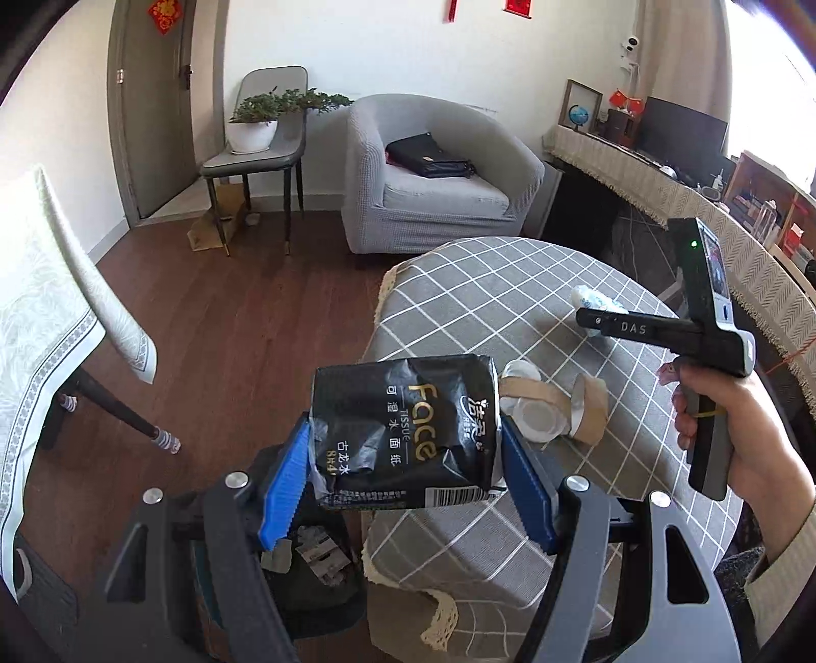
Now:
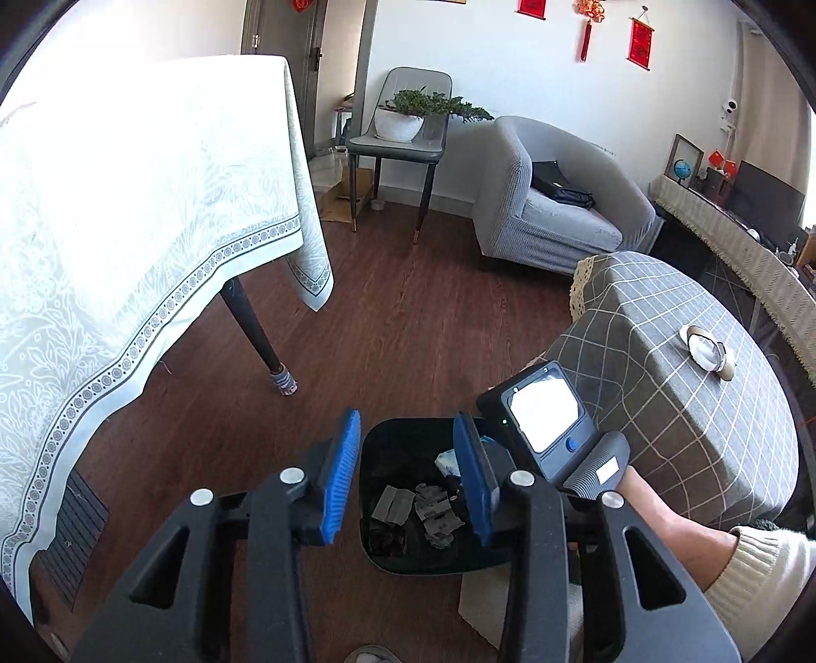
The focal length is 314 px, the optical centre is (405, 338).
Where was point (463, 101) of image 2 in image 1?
[316, 92]
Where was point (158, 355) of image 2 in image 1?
[23, 481]
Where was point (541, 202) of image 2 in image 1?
[404, 183]
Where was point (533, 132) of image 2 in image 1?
[397, 108]
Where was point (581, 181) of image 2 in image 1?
[458, 149]
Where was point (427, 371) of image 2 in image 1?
[299, 400]
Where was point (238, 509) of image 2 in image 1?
on the gripper
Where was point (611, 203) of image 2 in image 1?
[494, 166]
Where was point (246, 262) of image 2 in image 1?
[61, 374]
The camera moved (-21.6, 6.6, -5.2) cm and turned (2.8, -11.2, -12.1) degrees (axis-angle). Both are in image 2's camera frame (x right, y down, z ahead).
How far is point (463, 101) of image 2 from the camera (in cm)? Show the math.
Match in image 1: (316, 92)
Lens distortion: too large to triangulate
Depth by eye ≈ 124.5 cm
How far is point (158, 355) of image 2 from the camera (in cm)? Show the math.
Match in image 1: (23, 481)
Lens distortion: too large to triangulate
Depth by eye ≈ 24.4 cm
